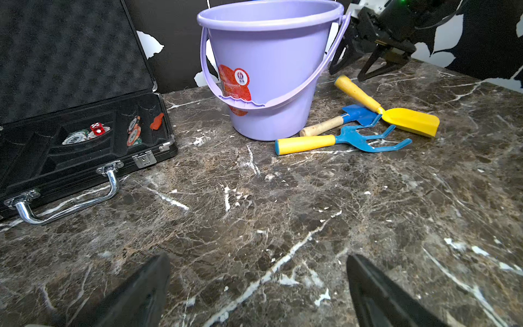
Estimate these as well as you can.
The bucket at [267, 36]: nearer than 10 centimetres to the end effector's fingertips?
no
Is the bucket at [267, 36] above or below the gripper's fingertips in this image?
above
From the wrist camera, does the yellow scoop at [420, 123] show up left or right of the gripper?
right
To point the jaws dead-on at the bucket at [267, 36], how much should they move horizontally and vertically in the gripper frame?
right 1.3 centimetres / up 11.0 centimetres
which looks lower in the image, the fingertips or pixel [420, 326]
pixel [420, 326]
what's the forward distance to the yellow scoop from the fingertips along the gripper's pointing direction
approximately 25.7 centimetres
